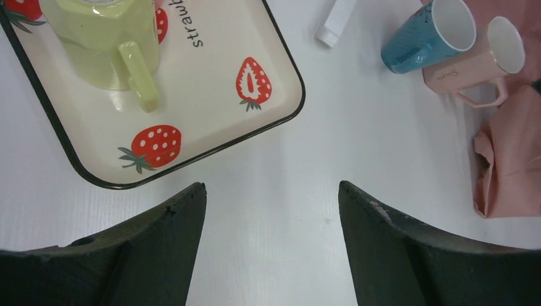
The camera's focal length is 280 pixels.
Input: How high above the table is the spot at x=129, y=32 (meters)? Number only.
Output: 0.094
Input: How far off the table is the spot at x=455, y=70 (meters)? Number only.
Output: 0.059
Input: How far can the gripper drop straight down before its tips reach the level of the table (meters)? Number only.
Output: 0.171
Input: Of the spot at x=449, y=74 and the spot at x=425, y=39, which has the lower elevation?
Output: spot at x=449, y=74
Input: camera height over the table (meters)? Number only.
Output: 0.310
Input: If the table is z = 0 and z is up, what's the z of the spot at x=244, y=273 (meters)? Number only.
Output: 0.000
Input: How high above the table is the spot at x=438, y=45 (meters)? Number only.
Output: 0.094
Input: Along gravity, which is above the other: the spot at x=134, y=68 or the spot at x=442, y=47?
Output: spot at x=442, y=47
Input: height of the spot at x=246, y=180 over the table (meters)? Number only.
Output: 0.000
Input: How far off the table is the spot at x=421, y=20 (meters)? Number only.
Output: 0.086
